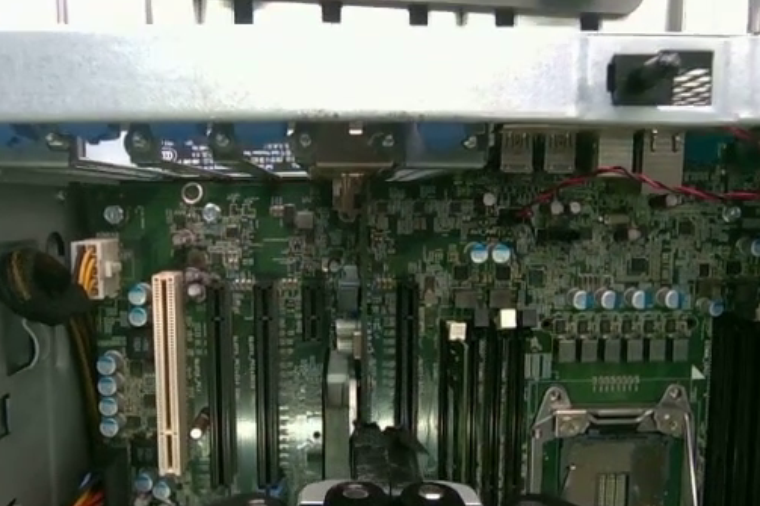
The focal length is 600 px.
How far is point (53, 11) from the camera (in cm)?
26.8
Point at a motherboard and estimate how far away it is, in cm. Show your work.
Position in the image: (514, 317)
Edge pixels: (97, 380), (710, 341)
Span in pixels = sqrt((710 - 97)^2 + (380 - 341)^2) = 614 px
Physical span ≈ 27.2 cm
Depth = focal length * physical span / span in pixels = 600 * 27.2 / 614 = 26.6 cm
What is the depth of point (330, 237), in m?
0.258
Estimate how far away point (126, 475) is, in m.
0.256
